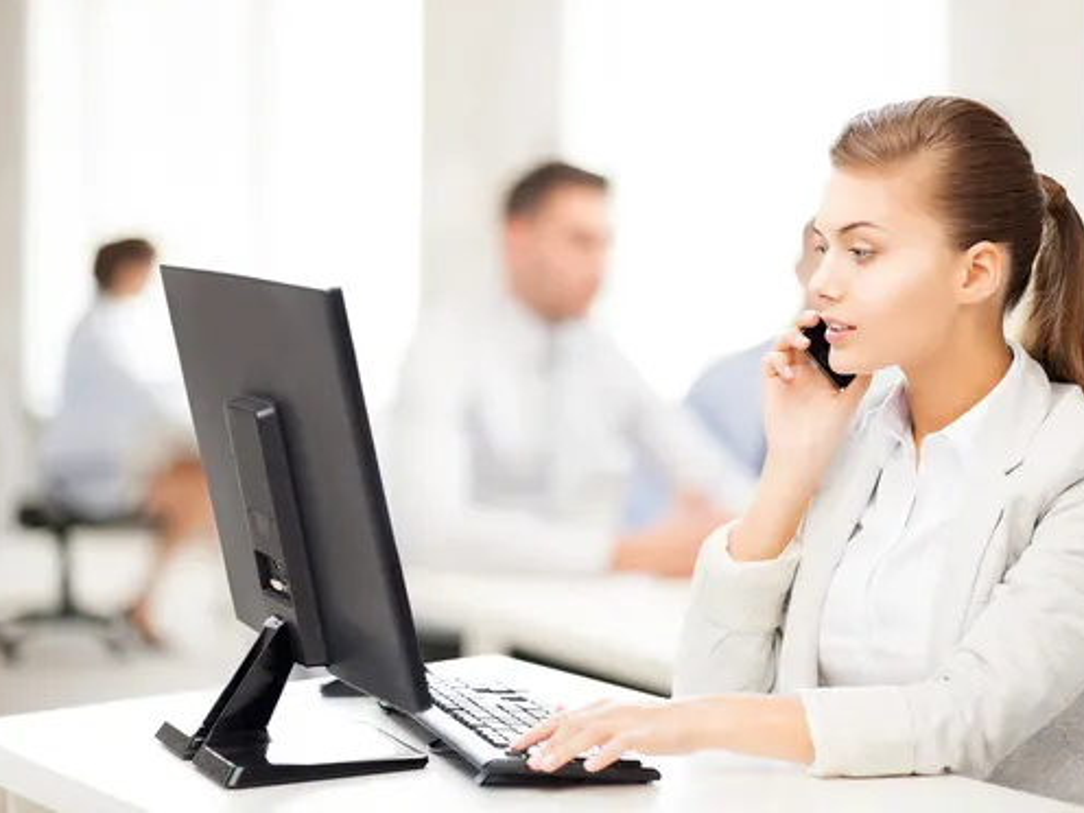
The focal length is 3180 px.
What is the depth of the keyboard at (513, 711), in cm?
240.9
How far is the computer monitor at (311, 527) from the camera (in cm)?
234.9
